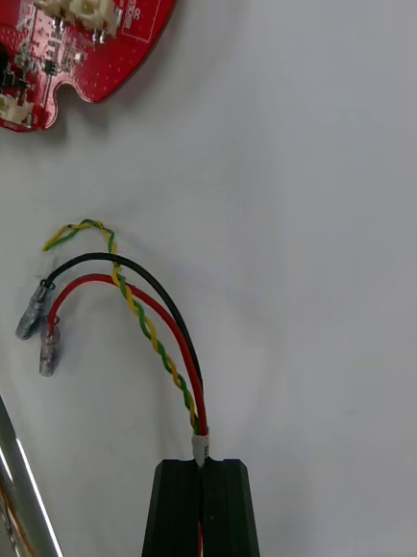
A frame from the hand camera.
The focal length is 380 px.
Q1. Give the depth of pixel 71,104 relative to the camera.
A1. 4.2 in.

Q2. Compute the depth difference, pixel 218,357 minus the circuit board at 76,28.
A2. 1.5 in.

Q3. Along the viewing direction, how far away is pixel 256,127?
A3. 4.3 in.

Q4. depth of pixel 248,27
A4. 4.0 in.

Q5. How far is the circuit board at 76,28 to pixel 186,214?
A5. 2.1 in.

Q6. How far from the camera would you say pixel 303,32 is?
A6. 4.0 in.

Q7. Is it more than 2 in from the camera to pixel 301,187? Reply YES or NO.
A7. YES.

